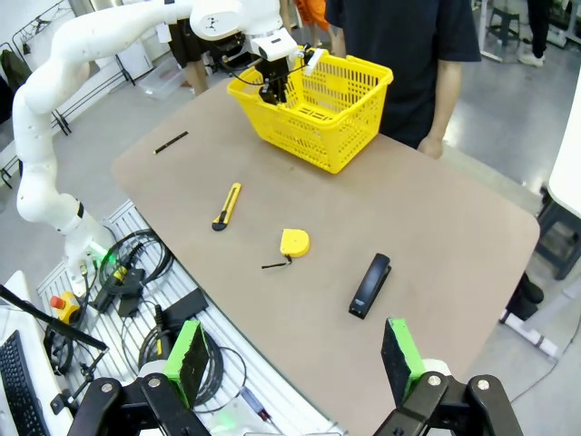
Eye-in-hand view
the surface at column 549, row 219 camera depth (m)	1.248
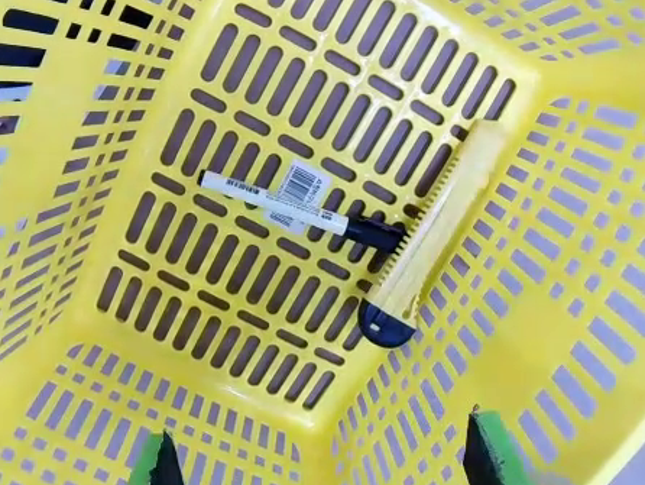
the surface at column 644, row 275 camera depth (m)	0.172
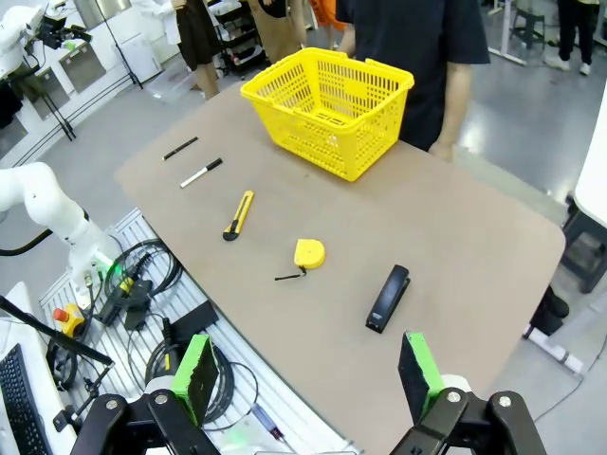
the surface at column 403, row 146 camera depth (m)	0.826
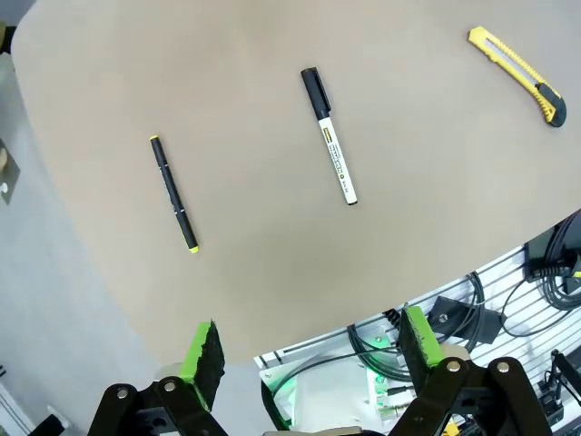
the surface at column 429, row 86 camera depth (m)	0.283
